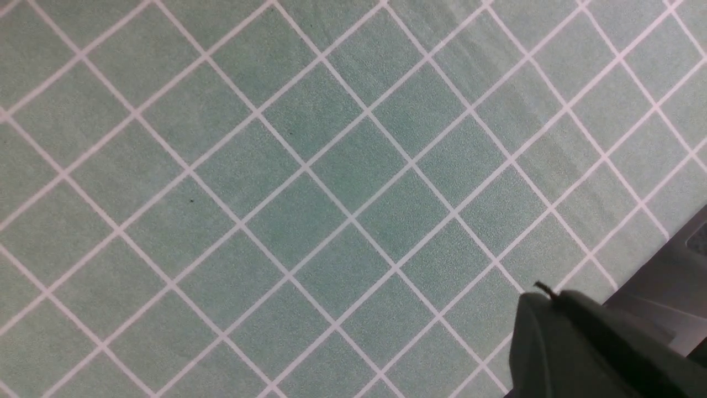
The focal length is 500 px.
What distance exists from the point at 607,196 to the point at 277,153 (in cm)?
20.4

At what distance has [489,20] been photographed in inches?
11.66

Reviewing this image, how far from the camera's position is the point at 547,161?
30.4 centimetres

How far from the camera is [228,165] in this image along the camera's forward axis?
0.271 meters

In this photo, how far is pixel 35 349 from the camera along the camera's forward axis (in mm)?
257

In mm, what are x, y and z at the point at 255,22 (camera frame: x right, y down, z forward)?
(-55, -100, 273)

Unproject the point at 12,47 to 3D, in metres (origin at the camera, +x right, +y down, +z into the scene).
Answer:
(-0.174, -0.080, 0.252)

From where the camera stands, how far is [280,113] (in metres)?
0.276

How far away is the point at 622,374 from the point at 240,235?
0.711ft

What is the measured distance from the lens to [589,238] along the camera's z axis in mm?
310

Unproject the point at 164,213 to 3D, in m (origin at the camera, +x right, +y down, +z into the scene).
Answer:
(-0.102, 0.004, 0.266)

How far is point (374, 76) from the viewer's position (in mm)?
285

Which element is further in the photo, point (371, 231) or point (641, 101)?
point (641, 101)

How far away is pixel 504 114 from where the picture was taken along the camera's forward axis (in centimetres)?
29.8

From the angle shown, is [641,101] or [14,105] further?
[641,101]

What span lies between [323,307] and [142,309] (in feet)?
0.316

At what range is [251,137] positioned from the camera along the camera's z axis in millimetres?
273

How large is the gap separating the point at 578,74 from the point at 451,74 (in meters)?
0.081

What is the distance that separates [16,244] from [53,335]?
50mm

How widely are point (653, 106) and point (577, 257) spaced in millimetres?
107
